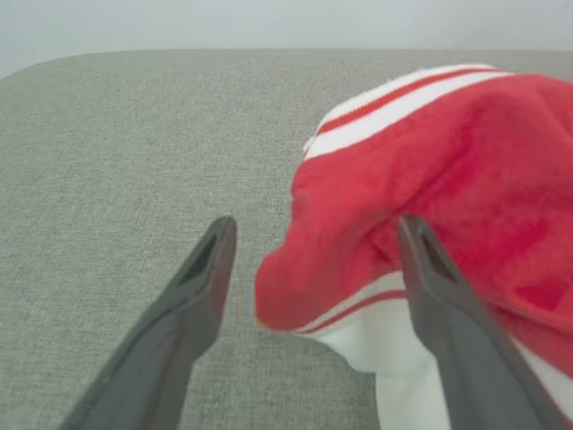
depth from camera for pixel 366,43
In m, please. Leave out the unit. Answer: 0.506
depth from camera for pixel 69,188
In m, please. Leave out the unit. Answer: 0.230
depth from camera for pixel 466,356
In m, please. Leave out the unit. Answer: 0.068
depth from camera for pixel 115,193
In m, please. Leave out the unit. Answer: 0.223
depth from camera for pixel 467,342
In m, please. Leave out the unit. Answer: 0.069
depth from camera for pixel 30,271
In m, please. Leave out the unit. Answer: 0.191
